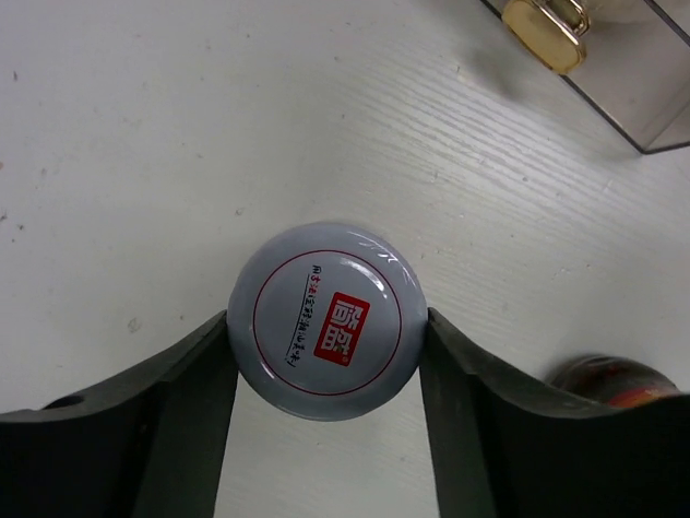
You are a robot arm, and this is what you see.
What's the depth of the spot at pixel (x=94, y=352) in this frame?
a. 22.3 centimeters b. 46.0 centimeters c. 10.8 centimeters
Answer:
a
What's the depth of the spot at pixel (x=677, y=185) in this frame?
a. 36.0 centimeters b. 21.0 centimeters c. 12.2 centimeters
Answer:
b
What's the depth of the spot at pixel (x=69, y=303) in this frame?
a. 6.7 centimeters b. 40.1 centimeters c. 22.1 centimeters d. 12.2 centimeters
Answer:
c
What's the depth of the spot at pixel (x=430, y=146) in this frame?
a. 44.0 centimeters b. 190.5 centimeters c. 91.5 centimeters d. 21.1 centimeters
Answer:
d
